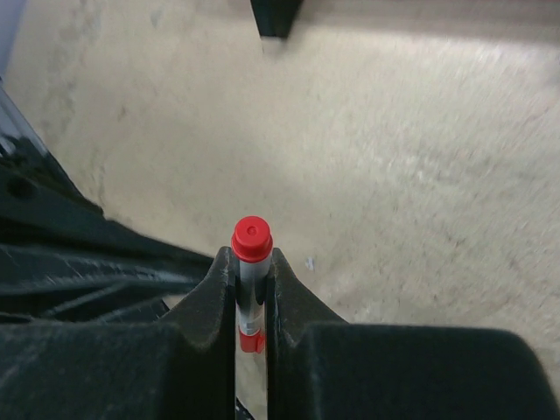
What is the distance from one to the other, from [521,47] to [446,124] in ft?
0.13

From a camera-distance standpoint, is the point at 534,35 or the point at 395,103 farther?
the point at 395,103

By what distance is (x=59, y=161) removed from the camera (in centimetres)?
39.9

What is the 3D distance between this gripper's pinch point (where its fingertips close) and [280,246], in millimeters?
74

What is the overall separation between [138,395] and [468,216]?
0.542 feet

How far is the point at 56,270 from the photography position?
128mm

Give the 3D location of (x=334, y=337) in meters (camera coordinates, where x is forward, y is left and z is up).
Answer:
(0.034, -0.005, -0.011)

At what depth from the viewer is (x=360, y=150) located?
0.20 meters

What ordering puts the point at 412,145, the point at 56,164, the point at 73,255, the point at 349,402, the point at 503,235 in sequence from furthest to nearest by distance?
the point at 56,164, the point at 412,145, the point at 503,235, the point at 73,255, the point at 349,402

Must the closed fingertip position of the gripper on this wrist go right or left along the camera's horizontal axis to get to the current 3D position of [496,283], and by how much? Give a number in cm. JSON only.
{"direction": "right", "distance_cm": 9.9}

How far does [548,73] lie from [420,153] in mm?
55

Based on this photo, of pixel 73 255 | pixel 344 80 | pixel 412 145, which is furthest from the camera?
pixel 344 80

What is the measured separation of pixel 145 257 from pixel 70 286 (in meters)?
0.03

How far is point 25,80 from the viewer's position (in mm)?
482

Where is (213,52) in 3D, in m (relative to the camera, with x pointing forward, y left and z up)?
(0.271, 0.049, 0.113)

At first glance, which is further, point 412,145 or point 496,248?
point 412,145

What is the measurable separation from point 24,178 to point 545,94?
7.92 inches

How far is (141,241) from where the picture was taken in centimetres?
14.3

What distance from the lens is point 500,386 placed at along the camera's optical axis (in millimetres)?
32

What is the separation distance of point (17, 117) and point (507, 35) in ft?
1.79

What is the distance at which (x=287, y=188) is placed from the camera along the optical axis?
0.22 meters

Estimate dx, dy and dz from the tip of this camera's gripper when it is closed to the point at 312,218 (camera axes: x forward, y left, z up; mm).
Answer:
(63, -29, 24)

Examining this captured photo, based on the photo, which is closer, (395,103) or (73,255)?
(73,255)

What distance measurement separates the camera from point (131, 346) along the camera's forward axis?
32 millimetres

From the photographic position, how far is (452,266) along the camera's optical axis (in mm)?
168

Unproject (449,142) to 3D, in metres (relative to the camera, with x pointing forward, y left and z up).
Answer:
(0.174, -0.075, 0.030)

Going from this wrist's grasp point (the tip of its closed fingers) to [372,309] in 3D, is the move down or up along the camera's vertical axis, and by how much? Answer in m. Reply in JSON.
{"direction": "down", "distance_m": 0.020}
